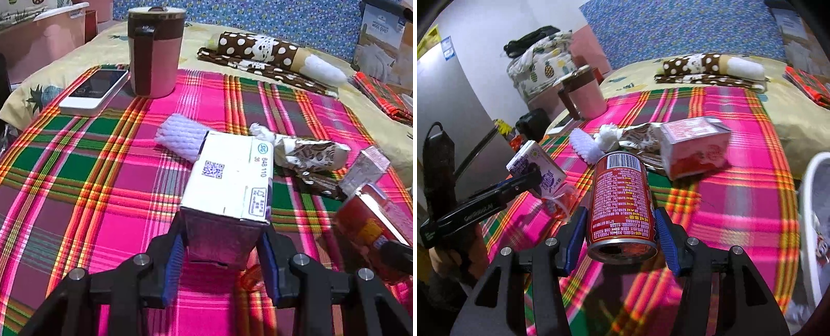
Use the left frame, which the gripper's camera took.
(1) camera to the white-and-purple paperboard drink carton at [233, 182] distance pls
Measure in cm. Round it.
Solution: 9 centimetres
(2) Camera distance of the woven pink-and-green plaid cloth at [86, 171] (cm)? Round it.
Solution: 21 centimetres
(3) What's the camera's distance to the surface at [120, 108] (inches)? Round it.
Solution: 12 inches
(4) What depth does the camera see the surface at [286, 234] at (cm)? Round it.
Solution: 19 centimetres
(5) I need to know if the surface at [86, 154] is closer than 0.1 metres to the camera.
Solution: no
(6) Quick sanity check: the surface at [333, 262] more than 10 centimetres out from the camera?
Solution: yes
